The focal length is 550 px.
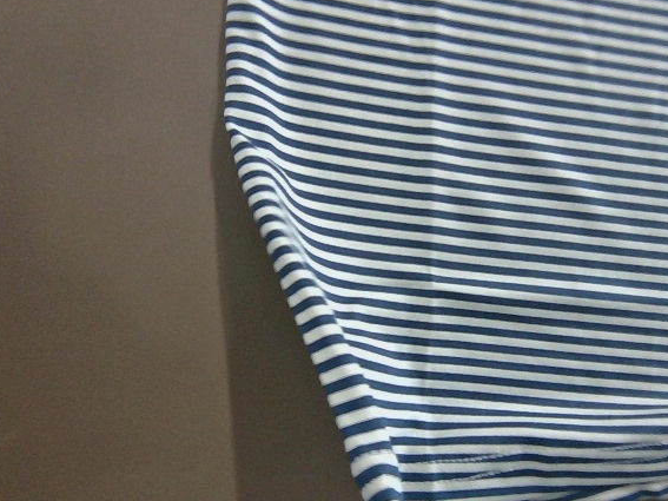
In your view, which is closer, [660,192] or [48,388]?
[48,388]

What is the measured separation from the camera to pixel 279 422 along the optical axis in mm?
200

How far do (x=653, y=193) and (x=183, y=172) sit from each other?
0.606ft

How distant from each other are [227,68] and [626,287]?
0.175 metres

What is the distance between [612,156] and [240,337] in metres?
0.162

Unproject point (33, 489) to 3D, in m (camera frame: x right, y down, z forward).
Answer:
(-0.104, 0.083, 0.192)

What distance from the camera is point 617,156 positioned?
217mm

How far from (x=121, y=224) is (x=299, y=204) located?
0.064 metres

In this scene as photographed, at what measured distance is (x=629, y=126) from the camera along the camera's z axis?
21.9 centimetres

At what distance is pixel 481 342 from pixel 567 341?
0.034 meters

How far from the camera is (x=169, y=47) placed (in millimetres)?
204

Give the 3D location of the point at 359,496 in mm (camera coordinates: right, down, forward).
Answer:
(10, 90, 200)

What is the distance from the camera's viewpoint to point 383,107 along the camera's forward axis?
0.692ft

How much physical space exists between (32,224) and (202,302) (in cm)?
6.5

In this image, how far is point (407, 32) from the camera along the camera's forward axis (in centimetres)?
21.5

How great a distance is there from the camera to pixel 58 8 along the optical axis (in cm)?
20.2

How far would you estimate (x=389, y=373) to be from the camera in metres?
0.202

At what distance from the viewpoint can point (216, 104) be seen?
0.205 m

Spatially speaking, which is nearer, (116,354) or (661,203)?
(116,354)

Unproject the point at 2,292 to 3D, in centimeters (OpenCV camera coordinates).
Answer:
(-11.6, 1.5, 19.5)
